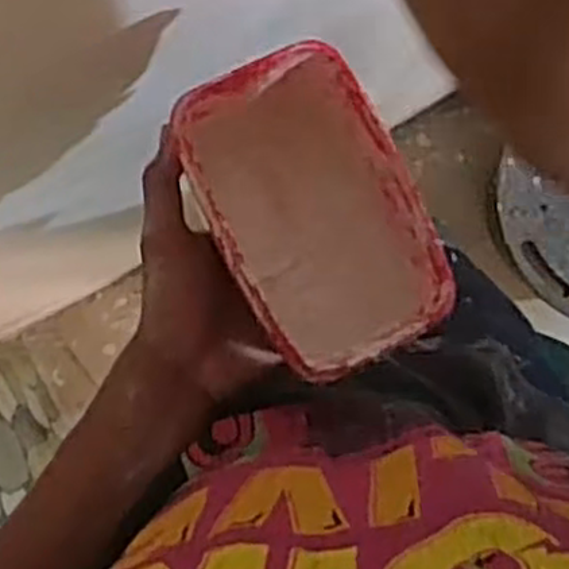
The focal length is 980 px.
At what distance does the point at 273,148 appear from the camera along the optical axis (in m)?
0.545

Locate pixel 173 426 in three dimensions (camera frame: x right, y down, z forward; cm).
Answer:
(-5.9, 7.6, 52.5)

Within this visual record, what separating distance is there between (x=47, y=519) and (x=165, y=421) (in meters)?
0.078

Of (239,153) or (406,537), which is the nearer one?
(406,537)

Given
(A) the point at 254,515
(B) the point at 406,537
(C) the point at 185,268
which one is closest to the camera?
(B) the point at 406,537

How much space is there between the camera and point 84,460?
0.519 metres

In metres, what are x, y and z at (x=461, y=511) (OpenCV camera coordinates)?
(0.066, 0.084, 0.365)

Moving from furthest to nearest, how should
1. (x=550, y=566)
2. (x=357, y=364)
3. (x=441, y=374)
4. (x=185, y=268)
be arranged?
(x=441, y=374), (x=185, y=268), (x=357, y=364), (x=550, y=566)

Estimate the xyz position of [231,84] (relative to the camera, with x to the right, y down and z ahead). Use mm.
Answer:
(-27, -101, 494)

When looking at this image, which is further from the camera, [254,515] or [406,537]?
[254,515]

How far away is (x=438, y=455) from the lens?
1.353 feet

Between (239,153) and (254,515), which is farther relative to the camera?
(239,153)

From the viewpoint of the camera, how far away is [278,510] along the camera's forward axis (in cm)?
40.0

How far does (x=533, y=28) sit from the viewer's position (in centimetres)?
16.8

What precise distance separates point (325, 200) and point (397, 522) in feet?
0.718

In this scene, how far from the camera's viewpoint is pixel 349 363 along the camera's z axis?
481mm

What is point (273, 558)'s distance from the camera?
1.170ft

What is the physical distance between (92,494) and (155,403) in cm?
5.7

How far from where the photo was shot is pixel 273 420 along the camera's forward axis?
0.512 m

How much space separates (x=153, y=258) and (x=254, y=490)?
16.0cm

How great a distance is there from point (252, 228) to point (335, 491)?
19.0cm

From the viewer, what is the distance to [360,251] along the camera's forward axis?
1.780 feet

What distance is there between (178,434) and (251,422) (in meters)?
0.040
